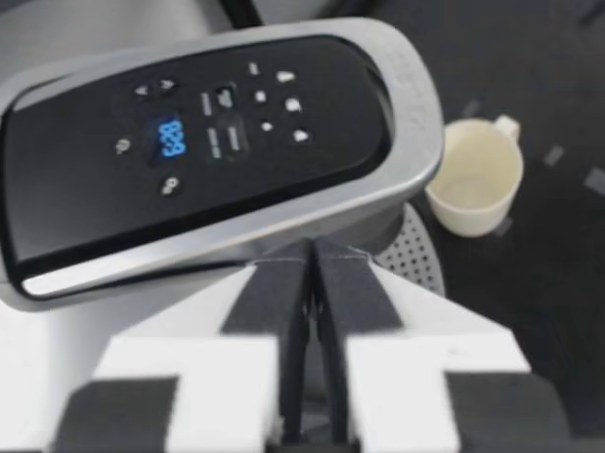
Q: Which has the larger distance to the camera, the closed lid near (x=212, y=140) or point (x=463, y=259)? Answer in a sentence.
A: Between point (x=463, y=259) and the closed lid near (x=212, y=140), the one that lies farther from the camera is point (x=463, y=259).
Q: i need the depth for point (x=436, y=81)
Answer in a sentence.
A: The z-distance from the camera to point (x=436, y=81) is 59.3 centimeters.
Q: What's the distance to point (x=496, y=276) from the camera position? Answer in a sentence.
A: Measured from the camera, point (x=496, y=276) is 52.3 centimeters away.
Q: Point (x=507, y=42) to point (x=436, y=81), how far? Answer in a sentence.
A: Point (x=507, y=42) and point (x=436, y=81) sit about 7.6 centimeters from each other.
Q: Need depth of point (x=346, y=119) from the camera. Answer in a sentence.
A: Point (x=346, y=119) has a depth from the camera of 27.1 centimeters.
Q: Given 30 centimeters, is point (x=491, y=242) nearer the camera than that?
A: No
